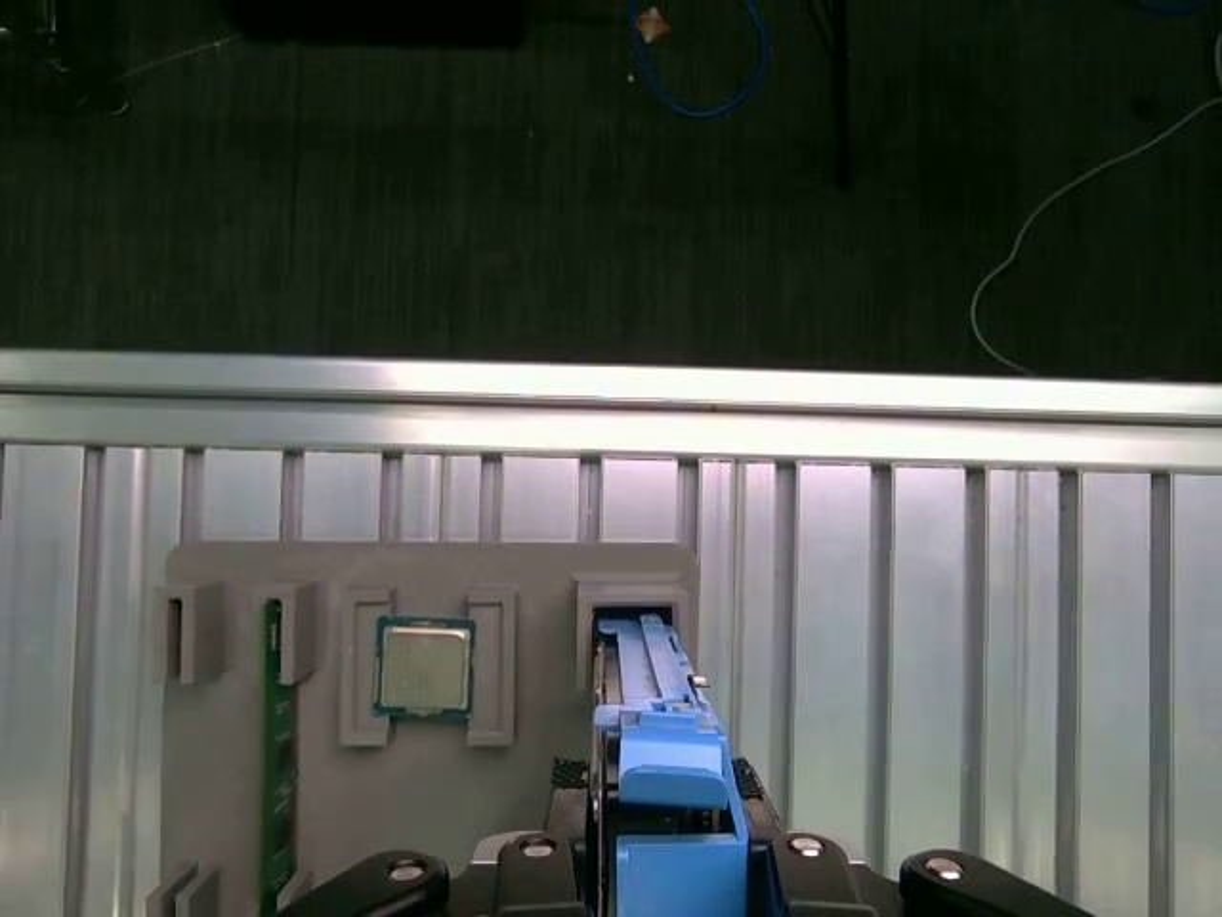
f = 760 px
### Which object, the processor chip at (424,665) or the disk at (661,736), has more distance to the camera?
the processor chip

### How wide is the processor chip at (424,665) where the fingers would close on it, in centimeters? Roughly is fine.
about 4 centimeters

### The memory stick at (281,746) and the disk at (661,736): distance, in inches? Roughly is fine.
about 8 inches

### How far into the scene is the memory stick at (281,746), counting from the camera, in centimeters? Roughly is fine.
about 28 centimeters

